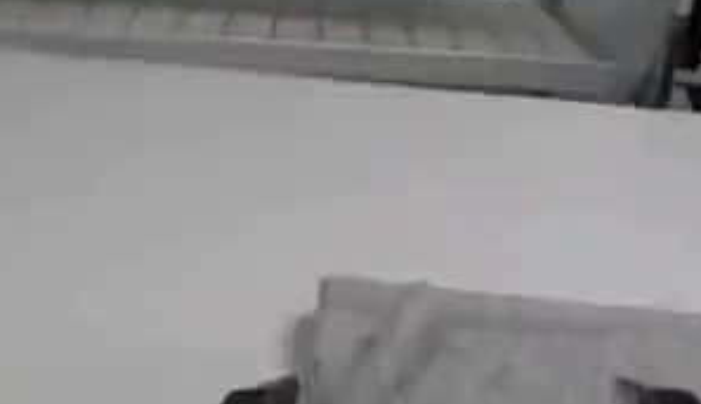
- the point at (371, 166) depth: 18.0 inches
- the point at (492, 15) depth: 45.8 inches
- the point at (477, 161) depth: 18.8 inches
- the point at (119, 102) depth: 20.7 inches
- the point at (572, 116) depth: 22.3 inches
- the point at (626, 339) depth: 12.0 inches
